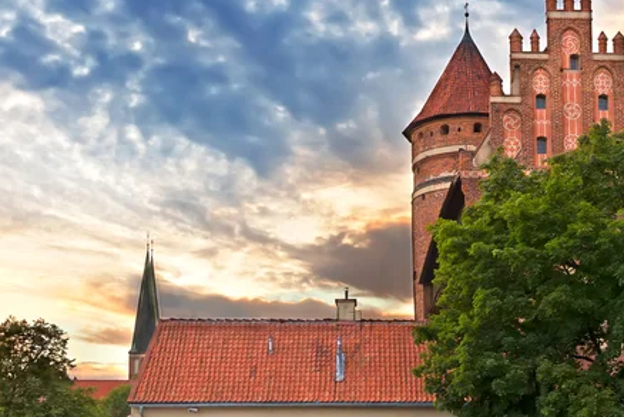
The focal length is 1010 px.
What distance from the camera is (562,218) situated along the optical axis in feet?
77.3

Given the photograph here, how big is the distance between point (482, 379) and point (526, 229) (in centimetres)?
392

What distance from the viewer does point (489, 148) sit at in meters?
38.0

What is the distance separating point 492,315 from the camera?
948 inches

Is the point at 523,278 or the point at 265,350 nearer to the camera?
the point at 523,278

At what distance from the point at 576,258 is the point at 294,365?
14620 millimetres

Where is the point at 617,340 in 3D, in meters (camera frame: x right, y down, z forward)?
(6.80, 2.95, 22.32)

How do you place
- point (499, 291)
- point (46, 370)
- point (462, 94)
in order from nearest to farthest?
point (499, 291) < point (46, 370) < point (462, 94)

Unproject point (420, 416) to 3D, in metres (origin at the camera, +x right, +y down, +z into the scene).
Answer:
(3.66, 6.97, 33.94)

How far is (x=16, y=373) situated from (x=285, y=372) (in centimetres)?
906

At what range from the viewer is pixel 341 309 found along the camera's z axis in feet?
129

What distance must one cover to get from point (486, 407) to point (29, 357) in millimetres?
16960

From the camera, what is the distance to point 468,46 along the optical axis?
5773 cm

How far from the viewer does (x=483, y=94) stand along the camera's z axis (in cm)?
5455

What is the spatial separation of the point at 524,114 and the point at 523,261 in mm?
15708

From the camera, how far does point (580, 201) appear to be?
2358 cm

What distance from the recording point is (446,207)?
43274 mm

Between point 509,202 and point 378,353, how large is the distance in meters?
13.0

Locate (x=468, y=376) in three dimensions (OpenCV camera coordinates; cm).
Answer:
(372, 400, 2405)

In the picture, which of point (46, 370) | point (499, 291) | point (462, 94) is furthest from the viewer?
point (462, 94)

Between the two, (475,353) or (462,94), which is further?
(462,94)

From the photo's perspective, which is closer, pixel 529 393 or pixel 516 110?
pixel 529 393

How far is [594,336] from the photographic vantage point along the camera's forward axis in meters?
24.1
